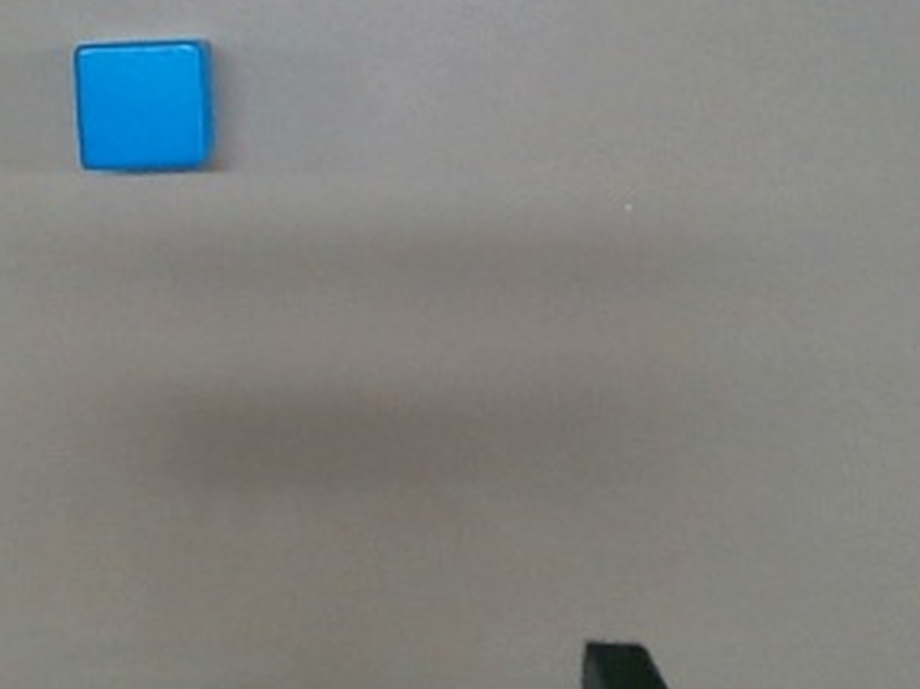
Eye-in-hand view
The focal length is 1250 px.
Which direction, right or left, would a camera pan that heads away from the blue block at [145, 110]? -> Right.
If I add a logo on one half, which half makes it overlap the blue block at [145, 110], left or right? -> Left.
